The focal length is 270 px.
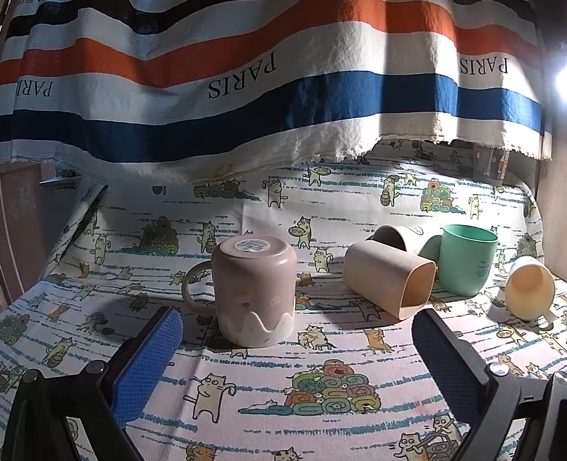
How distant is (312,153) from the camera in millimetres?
333

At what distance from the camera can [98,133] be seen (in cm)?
32.7

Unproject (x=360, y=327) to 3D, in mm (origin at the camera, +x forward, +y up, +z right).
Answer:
(277, -106, 83)

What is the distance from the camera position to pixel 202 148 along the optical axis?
0.364m

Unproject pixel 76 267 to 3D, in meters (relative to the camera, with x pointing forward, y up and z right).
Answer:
(0.385, -0.067, -0.374)

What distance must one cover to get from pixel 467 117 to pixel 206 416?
0.614 meters

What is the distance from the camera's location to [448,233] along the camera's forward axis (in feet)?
1.080

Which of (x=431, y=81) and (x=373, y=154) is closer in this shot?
(x=431, y=81)

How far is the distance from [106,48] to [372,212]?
53.6cm

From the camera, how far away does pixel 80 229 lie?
0.378 meters

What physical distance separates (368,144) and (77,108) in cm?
45.8

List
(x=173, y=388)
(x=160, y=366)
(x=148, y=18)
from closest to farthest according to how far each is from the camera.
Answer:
(x=160, y=366), (x=173, y=388), (x=148, y=18)

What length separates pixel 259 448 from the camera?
0.140 meters

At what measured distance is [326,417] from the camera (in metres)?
0.167

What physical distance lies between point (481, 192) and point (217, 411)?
1.846 ft

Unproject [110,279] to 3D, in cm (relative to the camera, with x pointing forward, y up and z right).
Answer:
(37.4, -7.9, -28.1)

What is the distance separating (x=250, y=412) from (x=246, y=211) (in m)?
0.317

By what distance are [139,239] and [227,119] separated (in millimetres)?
251

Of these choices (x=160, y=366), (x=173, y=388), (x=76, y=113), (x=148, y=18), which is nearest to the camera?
(x=160, y=366)

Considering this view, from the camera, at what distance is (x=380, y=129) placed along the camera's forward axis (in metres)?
0.387

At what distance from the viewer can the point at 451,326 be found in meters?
0.260

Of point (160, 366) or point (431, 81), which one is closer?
point (160, 366)

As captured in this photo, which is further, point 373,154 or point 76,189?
point 373,154
